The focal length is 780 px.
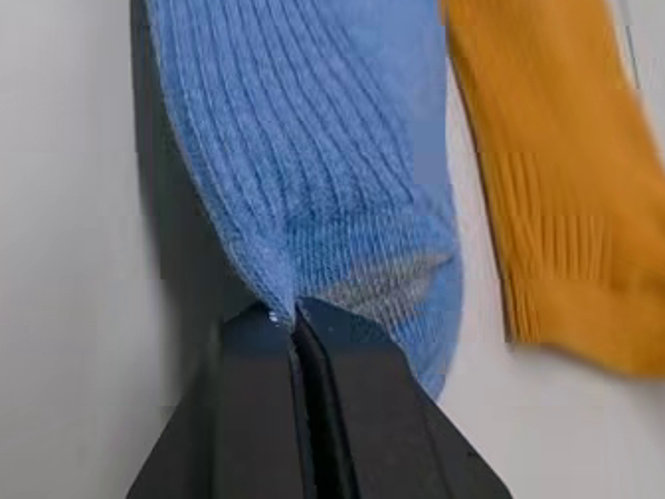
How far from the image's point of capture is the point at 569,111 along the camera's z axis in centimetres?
20.3

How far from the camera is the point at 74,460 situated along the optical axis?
0.327 ft

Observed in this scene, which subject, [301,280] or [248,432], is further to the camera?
[301,280]

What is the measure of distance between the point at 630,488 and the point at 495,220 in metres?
0.07

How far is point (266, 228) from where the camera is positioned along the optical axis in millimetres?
107

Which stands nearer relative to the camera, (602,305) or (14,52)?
(14,52)

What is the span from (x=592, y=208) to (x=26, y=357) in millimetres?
147

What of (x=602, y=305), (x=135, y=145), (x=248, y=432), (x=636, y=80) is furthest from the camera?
(x=636, y=80)

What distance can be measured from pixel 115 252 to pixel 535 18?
136 mm

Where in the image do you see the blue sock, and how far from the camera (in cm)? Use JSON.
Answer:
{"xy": [291, 70], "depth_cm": 12.2}

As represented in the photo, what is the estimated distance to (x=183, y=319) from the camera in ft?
0.38

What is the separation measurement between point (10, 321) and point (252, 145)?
4.2 centimetres

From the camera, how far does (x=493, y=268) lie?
0.582 feet

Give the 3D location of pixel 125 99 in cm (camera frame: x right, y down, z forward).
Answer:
(-3.2, -2.3, 11.7)

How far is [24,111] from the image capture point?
105 millimetres

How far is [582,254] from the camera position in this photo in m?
0.19

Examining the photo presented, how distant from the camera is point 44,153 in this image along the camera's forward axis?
0.348ft

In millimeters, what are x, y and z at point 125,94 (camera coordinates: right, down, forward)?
(-32, -24, 117)
